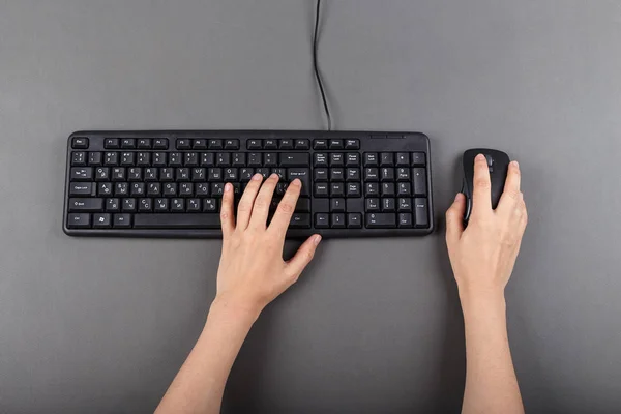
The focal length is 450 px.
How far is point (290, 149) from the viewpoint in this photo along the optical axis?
0.68 m

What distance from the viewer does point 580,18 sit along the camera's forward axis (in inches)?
28.5

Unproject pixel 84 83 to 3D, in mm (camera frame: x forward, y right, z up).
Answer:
(707, -353, 193)

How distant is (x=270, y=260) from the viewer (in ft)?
2.09

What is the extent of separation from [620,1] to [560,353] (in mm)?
563

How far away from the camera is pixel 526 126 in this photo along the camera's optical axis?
0.70 m

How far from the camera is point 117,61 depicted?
0.71 m

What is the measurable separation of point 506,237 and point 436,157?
0.16 m

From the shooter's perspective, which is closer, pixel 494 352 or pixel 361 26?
pixel 494 352

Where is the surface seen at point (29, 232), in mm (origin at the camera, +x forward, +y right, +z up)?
(665, -413, -37)

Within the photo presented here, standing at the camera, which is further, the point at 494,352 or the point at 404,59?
the point at 404,59

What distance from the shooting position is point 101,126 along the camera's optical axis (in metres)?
0.70

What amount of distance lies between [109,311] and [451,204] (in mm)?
524

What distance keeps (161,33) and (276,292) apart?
1.47 feet

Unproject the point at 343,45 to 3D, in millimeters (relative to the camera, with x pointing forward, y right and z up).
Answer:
(722, 52, 259)

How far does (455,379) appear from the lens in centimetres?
64

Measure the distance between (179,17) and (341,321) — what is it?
0.54 metres

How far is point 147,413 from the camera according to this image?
632mm

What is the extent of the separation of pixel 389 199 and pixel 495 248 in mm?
165

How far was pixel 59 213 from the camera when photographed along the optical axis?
2.21ft
